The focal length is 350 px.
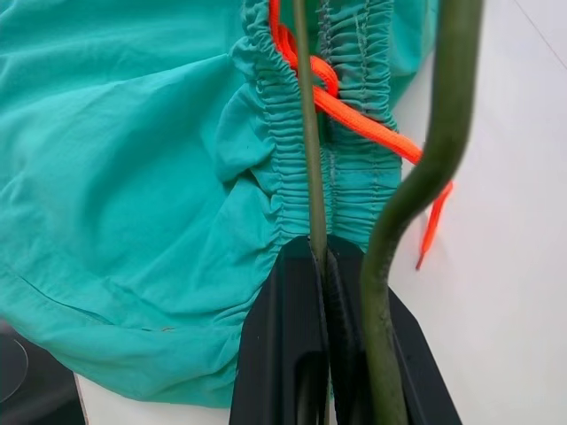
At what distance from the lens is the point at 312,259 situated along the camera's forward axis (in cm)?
7.6

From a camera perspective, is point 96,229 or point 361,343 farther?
point 96,229

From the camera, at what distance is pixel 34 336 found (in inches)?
4.81

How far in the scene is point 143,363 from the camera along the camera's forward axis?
0.109m

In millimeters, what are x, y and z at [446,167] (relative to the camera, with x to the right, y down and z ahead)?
(22, -6, 46)

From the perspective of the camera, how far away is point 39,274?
129 mm

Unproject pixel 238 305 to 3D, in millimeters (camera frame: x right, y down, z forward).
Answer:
(-13, 29, 110)

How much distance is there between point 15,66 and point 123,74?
4.4 cm

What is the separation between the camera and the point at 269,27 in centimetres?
9.6

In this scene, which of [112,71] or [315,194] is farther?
[112,71]

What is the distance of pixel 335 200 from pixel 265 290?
44 mm

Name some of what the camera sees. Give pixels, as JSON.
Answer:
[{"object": "thin hanger wire", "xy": [306, 133]}, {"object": "orange cord", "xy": [368, 127]}]

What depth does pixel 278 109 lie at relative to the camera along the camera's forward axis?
10.6 cm

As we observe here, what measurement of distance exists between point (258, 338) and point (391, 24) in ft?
0.286

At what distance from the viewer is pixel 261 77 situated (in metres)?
0.103

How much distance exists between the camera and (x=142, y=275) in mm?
123

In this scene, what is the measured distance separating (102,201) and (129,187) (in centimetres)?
1.2
